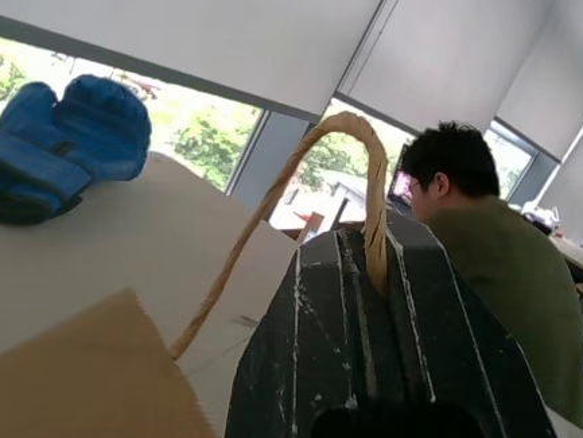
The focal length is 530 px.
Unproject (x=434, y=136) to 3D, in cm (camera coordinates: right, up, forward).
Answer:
(30.3, 17.5, 111.5)

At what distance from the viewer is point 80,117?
714mm

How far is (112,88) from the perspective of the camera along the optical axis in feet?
2.316

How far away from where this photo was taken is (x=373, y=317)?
0.219ft

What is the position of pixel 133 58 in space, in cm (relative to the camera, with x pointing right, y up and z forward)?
(-31.3, 32.0, 105.9)

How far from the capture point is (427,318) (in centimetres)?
6.3

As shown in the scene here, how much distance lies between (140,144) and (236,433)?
74.5 cm

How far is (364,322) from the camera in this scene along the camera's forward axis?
0.217 ft

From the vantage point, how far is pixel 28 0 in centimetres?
85.5

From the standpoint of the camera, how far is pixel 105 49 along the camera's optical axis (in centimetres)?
100.1

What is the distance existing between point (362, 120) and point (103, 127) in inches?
27.73

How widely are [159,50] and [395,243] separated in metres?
1.106

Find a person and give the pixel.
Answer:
(482, 247)

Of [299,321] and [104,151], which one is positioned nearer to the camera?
[299,321]

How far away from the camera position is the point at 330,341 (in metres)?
0.062

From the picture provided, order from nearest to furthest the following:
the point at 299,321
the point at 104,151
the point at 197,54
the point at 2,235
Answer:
the point at 299,321 → the point at 2,235 → the point at 104,151 → the point at 197,54

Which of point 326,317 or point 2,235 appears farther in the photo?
point 2,235
